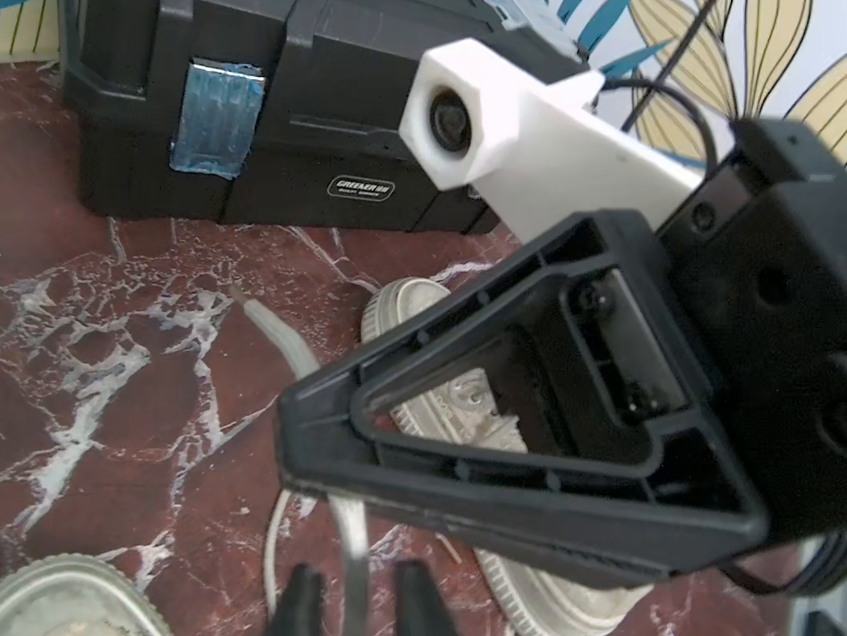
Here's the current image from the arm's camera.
need to line up on the shoe at (559, 612), how much each way
I need it in cm. Answer in JSON. Positive means right and up.
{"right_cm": 11.9, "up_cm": -21.7}
Is the fingertip distance to the black toolbox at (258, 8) shorter than 70 cm? Answer in JSON.
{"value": true}
Please estimate how far the shoe at (559, 612) lies ahead of the gripper tips along its pointing axis. I need it in cm. Answer in JSON.
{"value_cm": 13.6}
